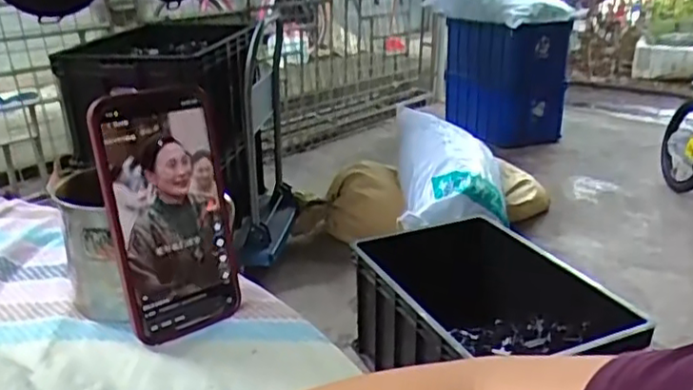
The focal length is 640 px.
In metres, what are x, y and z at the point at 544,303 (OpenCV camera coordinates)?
(0.451, 0.248, 1.458)

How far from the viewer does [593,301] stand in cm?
142.4

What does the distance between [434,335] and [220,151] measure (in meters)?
1.07

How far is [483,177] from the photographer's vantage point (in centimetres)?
225.1

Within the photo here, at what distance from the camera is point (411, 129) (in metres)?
2.67

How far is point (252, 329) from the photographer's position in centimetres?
43.9

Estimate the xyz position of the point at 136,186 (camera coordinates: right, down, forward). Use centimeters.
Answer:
(-13.2, -0.5, 40.3)

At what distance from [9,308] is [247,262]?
169.6cm

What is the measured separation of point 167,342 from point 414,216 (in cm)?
164.1

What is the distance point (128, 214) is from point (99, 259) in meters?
0.05

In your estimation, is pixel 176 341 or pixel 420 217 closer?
pixel 176 341

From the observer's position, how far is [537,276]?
145.0 centimetres

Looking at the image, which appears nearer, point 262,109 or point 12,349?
point 12,349

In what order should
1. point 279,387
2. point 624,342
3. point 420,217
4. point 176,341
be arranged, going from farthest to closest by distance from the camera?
point 420,217 → point 624,342 → point 176,341 → point 279,387

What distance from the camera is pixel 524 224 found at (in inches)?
99.62

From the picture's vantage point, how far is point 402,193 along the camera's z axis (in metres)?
2.32

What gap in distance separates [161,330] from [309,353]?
0.10 meters

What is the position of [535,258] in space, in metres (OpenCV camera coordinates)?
(0.440, 0.147, 1.494)

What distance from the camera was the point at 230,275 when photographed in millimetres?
450

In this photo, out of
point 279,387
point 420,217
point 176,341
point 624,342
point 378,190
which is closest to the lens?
point 279,387

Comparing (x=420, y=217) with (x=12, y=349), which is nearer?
(x=12, y=349)

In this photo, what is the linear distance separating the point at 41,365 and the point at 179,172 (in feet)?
0.48

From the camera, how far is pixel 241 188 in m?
2.17
